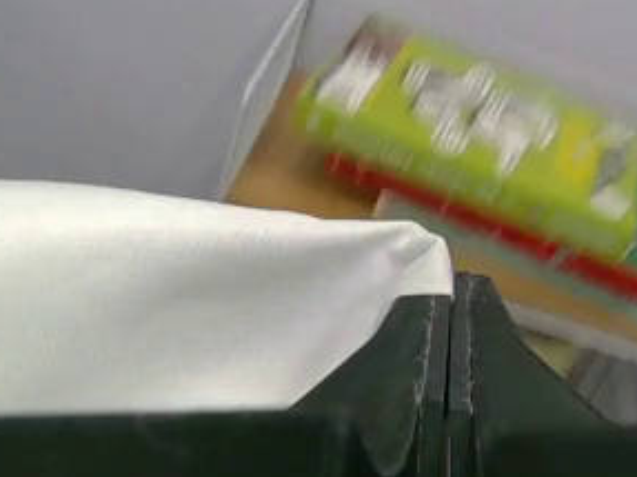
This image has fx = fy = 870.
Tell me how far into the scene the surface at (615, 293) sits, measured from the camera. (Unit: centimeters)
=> 46.2 centimeters, roughly.
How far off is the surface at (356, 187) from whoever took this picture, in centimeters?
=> Roughly 47.3 centimeters from the viewpoint.
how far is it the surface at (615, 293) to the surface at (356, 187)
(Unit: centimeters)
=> About 15.4 centimeters apart.
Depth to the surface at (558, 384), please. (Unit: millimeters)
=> I'd say 93 millimeters.
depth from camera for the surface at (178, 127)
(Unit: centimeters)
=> Around 72.5 centimeters.
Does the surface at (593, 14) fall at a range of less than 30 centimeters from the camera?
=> nope
